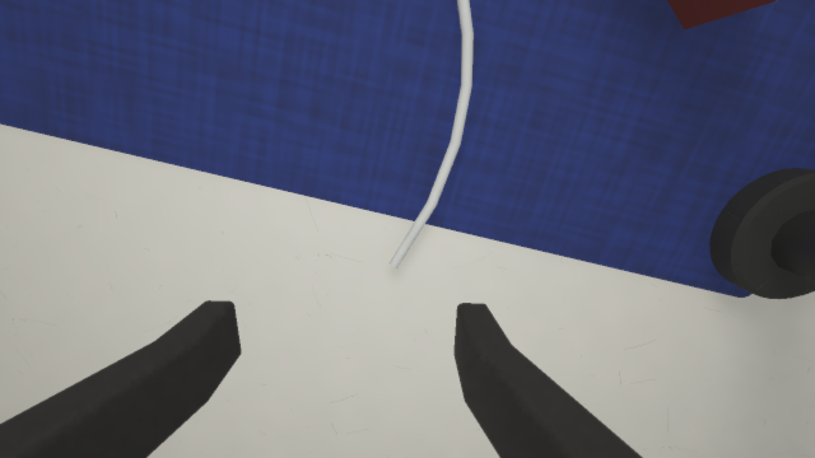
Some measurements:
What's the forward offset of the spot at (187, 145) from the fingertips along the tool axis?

14.3 cm from the fingertips.

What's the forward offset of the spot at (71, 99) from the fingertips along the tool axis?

14.4 cm from the fingertips.

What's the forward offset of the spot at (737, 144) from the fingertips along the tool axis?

13.9 cm from the fingertips.

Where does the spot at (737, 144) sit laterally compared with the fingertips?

Estimate: 23.8 cm to the right.

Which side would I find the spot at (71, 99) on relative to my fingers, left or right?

For the spot at (71, 99), it's left.

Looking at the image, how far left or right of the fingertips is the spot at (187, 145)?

About 12.4 cm to the left, I think.

